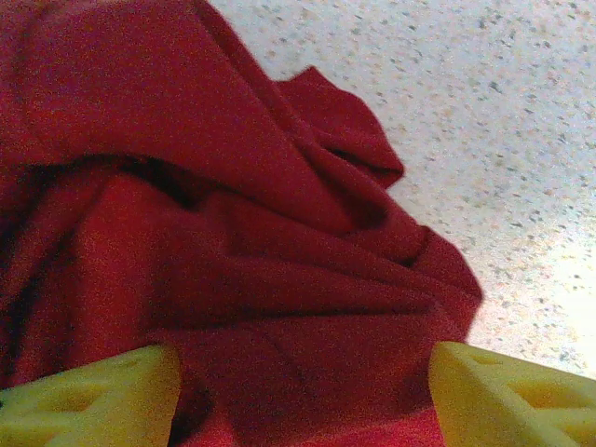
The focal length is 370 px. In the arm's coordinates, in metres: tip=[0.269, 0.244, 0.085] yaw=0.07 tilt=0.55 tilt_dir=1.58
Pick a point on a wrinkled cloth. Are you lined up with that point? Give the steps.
Wrinkled cloth: at (197, 205)
Spot straight below the gripper: (304, 362)
Gap right in the picture ≈ -0.030 m
Gap up in the picture ≈ 0.043 m
Picture right, in the arm's axes = (cos(yaw), sin(yaw)) = (cos(0.07), sin(0.07)) = (0.998, 0.070)
Picture up, in the arm's axes = (-sin(yaw), cos(yaw)) = (-0.070, 0.998)
Move = gap right * picture right + gap up * picture up = -0.030 * (0.998, 0.070) + 0.043 * (-0.070, 0.998) = (-0.033, 0.041) m
Goal = tip + move = (0.269, 0.244) + (-0.033, 0.041) = (0.236, 0.285) m
Length of the move = sqrt((-0.033)^2 + 0.041^2) = 0.053 m
Lined up (within 0.02 m)? 0.053 >= 0.02, so no
